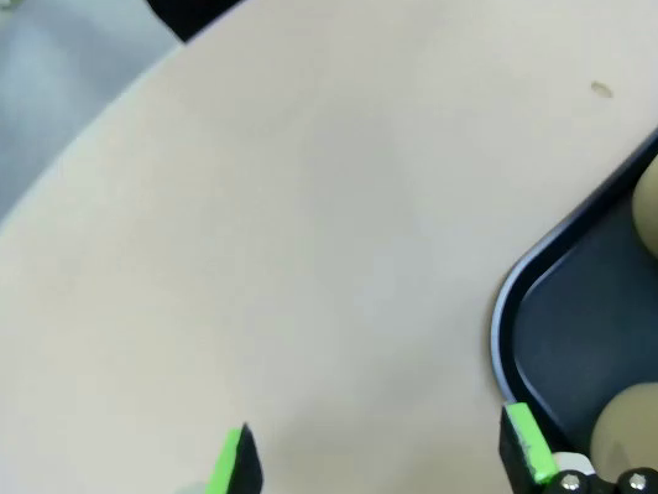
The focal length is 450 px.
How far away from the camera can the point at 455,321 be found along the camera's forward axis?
23.5 centimetres

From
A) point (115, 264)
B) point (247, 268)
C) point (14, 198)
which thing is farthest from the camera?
point (14, 198)

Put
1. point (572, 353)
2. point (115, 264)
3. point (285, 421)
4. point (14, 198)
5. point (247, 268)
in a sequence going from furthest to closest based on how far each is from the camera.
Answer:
point (14, 198)
point (115, 264)
point (247, 268)
point (285, 421)
point (572, 353)

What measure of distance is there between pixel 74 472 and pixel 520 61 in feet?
1.39

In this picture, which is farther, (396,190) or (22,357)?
(22,357)

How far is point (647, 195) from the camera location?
201 millimetres

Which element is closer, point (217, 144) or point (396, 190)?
point (396, 190)

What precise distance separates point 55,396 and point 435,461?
0.27 metres

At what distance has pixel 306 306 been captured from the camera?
0.26 meters

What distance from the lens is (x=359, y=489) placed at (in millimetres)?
226

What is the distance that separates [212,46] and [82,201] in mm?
155

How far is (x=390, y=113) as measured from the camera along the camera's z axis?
27.0cm

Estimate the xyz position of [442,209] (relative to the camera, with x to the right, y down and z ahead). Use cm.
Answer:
(6.4, -2.1, 25.0)

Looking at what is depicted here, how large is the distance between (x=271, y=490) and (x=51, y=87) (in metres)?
1.95

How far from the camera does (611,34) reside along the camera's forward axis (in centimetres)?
24.8

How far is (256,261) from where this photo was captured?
26.9 cm

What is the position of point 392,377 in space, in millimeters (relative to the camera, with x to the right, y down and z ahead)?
(34, 70, 236)

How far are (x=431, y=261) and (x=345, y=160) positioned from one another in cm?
8.0

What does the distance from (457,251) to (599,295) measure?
0.09m

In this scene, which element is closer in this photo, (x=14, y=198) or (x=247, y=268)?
(x=247, y=268)

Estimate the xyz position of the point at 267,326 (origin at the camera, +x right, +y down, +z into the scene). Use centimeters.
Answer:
(-3.6, 4.6, 25.8)

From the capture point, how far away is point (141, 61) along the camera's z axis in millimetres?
1574

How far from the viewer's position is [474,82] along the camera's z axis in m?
0.26
